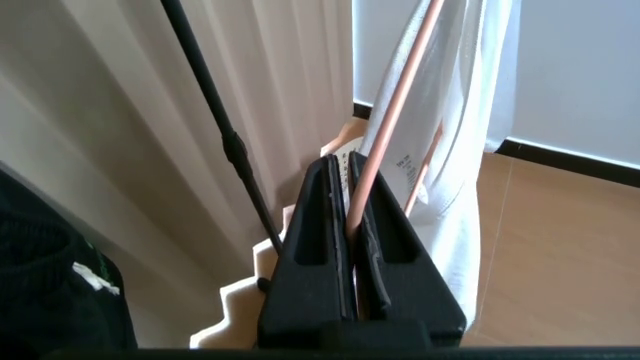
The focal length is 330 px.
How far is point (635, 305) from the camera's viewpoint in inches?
37.84

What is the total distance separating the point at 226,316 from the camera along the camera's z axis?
1.141m

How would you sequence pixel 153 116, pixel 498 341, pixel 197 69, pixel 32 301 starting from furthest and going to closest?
1. pixel 498 341
2. pixel 153 116
3. pixel 197 69
4. pixel 32 301

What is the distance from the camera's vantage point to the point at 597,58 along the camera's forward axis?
3.322ft

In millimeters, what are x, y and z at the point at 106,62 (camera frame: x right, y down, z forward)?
(-351, -196, 537)

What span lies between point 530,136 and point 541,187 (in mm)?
210

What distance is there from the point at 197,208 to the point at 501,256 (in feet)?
3.368

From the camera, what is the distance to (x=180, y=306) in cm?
93.7

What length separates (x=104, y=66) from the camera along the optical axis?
1.761ft

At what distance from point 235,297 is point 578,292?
1.137 metres

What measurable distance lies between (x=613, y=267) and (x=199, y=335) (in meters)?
1.374

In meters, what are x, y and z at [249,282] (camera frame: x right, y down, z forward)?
(-0.252, 0.382, 1.207)

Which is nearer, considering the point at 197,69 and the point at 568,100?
the point at 197,69

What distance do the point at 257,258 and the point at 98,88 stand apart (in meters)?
0.842

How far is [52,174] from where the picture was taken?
0.517 m

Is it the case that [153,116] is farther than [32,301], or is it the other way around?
[153,116]

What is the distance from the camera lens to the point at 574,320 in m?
0.965

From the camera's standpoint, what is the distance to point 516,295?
3.422 feet

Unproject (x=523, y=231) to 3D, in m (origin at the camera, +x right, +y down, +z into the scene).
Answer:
(0.758, 0.189, 1.182)

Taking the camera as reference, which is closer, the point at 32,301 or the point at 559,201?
the point at 32,301

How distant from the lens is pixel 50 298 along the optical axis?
25.9 centimetres

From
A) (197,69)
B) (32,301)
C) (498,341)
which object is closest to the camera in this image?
(32,301)

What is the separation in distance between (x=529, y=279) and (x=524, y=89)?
68.2 centimetres
